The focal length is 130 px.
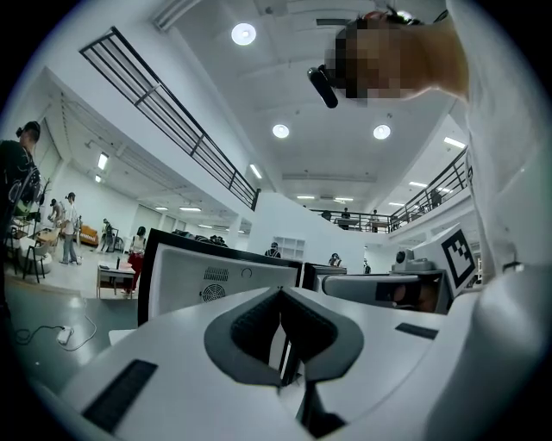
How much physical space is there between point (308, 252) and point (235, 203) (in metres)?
2.69

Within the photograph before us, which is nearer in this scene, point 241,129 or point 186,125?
point 186,125

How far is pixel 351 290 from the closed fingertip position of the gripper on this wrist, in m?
0.07

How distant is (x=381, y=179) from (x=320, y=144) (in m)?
3.19

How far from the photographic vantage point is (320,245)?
3876mm

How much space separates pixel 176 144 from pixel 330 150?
4512mm

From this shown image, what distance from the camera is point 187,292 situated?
0.36m

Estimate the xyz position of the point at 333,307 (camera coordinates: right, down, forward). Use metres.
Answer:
(0.033, 0.050, 0.064)

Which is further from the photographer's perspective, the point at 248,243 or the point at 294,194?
the point at 294,194

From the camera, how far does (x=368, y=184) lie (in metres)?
5.07

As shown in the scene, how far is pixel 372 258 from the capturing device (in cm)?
450.8

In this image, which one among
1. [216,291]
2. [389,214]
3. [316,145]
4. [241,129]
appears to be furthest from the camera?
[389,214]

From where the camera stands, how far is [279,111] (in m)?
3.10

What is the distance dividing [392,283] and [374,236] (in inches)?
234.43

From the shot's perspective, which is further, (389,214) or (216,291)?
(389,214)

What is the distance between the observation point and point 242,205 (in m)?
4.21

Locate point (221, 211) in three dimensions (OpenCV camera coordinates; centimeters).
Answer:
(-176.5, -32.9, 396.1)

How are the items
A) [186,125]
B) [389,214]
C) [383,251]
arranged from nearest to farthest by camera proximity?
[186,125], [383,251], [389,214]

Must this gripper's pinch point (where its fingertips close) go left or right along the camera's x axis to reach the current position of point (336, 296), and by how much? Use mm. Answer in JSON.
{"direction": "right", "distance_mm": 57}

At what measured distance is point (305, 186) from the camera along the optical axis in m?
6.04

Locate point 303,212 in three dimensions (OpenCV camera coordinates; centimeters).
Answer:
(92.3, -32.8, 446.2)

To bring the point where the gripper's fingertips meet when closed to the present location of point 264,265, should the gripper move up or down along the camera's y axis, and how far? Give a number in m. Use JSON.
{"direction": "down", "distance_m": 0.062}

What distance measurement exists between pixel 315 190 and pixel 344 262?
12.456 ft

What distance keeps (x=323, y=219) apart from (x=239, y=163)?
3414mm

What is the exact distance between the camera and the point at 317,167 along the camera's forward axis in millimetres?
4963

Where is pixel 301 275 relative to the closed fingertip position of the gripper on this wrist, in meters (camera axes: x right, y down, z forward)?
(0.073, 0.121, 0.291)

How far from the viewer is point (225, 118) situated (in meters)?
3.11
